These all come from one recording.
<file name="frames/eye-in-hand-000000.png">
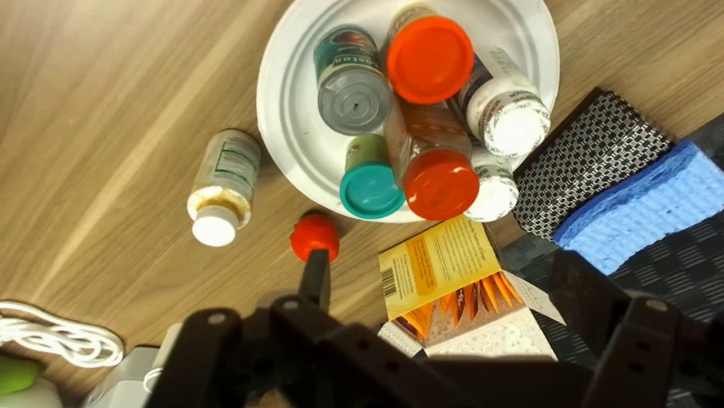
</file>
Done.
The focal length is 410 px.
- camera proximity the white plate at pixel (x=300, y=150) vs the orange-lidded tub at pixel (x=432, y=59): orange-lidded tub
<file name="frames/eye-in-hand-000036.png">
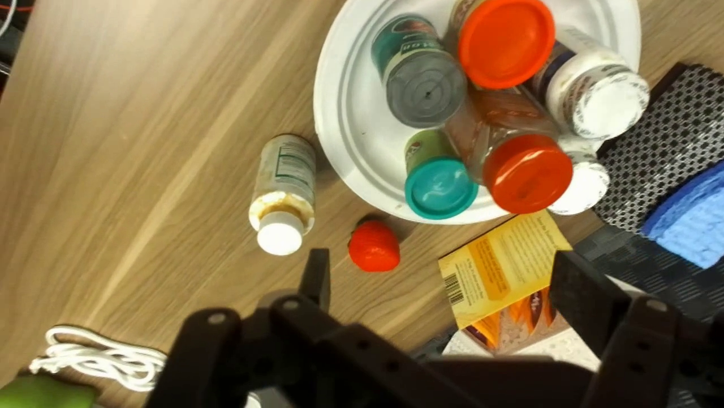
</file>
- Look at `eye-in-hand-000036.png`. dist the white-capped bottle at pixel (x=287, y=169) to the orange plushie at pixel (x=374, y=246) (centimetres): 10.6
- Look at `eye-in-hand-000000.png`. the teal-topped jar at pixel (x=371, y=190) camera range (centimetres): 31.1
